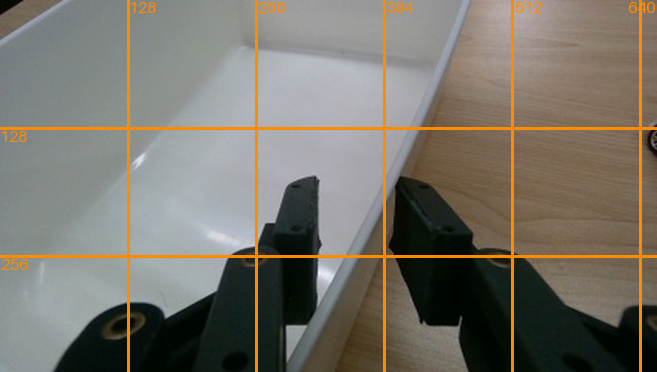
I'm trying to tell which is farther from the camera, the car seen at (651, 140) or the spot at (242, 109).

spot at (242, 109)

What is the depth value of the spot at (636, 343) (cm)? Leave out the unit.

5.3

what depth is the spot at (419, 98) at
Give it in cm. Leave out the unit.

23.4

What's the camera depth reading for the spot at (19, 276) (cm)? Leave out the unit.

18.3

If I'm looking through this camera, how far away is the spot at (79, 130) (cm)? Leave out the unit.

19.9

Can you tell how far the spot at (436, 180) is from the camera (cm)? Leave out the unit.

19.3

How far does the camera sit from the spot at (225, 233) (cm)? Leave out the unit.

19.1

